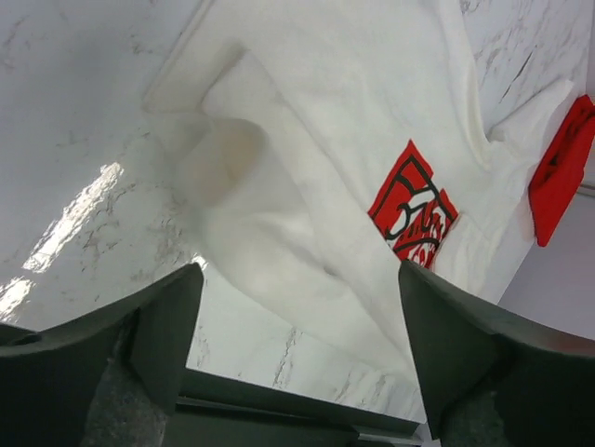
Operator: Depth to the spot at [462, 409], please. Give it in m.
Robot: About 0.090 meters from the camera.
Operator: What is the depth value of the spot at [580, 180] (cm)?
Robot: About 81.8 centimeters from the camera.
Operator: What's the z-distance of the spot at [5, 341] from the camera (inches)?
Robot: I'd estimate 7.3 inches.
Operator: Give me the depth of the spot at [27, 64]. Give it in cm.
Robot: 15.3 centimeters, roughly.
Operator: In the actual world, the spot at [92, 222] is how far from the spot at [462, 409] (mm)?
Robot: roughly 190 millimeters
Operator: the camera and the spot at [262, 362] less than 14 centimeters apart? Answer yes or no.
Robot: no
